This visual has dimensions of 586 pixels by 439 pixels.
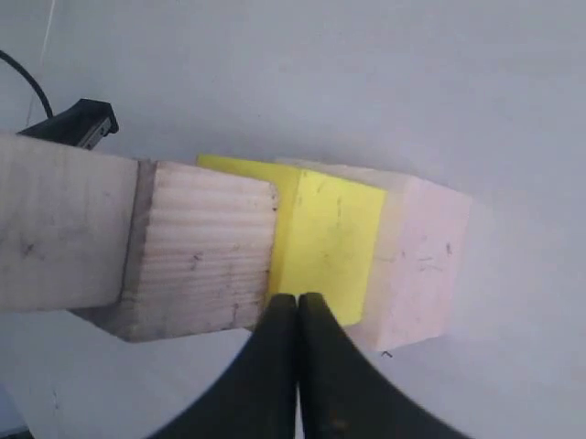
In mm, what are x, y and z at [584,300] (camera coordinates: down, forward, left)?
(47, 214, -138)

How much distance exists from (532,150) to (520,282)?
6.9 centimetres

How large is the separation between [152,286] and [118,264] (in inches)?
0.43

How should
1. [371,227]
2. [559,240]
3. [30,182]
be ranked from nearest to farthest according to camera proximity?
[30,182] → [371,227] → [559,240]

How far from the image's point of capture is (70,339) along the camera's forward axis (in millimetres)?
537

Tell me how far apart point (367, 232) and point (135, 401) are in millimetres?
357

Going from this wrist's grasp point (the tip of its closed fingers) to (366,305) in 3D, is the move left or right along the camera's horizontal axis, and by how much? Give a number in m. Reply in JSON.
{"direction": "right", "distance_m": 0.032}

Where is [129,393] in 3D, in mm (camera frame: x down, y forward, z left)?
(189, 447, 159)

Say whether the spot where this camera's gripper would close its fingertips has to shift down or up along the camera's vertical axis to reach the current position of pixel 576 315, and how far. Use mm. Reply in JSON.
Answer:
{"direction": "down", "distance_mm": 21}

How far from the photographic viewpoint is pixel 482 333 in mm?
241

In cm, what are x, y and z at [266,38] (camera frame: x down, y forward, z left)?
(-13.7, 38.2, 2.1)

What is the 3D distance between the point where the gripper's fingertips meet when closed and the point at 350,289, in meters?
0.074

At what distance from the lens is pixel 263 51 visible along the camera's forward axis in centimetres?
38.3

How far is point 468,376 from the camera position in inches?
9.57

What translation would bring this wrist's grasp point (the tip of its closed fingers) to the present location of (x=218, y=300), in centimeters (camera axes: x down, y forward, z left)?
(-0.2, 2.2, 2.5)

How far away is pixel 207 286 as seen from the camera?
13.8cm

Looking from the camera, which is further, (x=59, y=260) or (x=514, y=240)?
(x=514, y=240)

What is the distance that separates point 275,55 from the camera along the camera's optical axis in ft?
1.223

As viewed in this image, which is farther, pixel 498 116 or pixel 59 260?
pixel 498 116

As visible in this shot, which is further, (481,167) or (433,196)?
(481,167)

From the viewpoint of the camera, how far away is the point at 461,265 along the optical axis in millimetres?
252

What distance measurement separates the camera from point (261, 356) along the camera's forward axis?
0.086 meters

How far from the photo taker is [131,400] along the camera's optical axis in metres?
0.443

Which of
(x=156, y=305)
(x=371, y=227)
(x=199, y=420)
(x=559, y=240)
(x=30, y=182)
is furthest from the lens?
(x=559, y=240)

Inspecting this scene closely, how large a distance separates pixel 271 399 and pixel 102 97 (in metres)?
0.567

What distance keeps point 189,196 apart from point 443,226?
0.474ft

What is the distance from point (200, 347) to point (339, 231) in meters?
0.256
